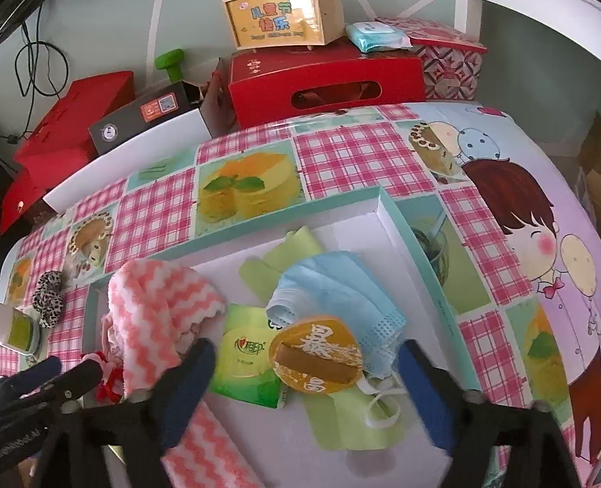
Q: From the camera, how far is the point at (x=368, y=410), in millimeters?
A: 124 mm
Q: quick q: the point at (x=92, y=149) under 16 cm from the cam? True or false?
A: false
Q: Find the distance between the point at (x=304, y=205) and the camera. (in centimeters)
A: 20.8 cm
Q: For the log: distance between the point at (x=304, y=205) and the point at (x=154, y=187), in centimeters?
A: 21.6 cm
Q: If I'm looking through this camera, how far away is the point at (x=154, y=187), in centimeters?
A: 30.2 cm
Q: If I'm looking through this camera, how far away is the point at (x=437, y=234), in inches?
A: 8.2 in
